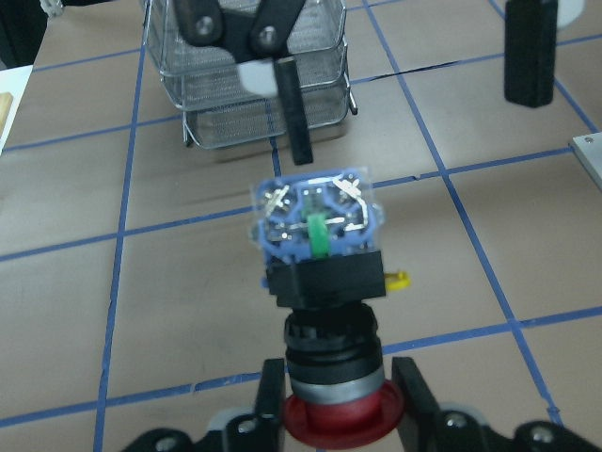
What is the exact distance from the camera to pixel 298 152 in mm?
157

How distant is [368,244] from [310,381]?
43mm

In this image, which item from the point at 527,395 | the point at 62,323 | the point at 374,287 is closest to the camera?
the point at 374,287

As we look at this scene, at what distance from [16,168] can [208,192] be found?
358mm

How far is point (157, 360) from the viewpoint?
1.702 feet

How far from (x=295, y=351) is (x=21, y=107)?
93.6cm

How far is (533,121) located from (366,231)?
0.67 m

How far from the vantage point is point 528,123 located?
2.204ft

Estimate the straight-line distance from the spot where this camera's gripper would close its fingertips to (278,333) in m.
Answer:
0.37

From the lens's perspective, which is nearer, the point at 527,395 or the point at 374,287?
the point at 374,287

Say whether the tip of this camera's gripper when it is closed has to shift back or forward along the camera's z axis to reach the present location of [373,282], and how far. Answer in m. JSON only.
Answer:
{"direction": "back", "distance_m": 0.036}

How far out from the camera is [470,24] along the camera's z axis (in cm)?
83.4

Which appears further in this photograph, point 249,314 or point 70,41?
point 70,41

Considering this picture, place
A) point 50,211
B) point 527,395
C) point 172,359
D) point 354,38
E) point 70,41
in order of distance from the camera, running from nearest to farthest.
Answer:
point 527,395, point 172,359, point 50,211, point 354,38, point 70,41

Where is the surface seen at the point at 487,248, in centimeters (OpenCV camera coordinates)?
(23.5, 2.6, 55.7)

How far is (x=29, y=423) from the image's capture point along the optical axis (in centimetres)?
49.2

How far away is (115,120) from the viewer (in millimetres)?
788

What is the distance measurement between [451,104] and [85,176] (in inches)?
24.06

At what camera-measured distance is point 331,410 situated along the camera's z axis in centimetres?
12.3

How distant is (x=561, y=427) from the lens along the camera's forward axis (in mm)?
105

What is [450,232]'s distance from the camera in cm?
57.6

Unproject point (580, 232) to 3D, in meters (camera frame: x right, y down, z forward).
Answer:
(0.353, 0.006, 0.554)

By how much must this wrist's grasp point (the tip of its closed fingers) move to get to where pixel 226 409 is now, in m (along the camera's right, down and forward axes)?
(-0.097, 0.141, 0.316)

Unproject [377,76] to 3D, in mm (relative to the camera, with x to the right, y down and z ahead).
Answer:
(132, -268, 777)

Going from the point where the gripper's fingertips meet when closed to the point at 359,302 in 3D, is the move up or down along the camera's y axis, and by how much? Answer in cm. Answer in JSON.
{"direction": "up", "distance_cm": 3.5}

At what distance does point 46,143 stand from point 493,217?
74.5 centimetres

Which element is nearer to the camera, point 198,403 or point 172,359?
point 198,403
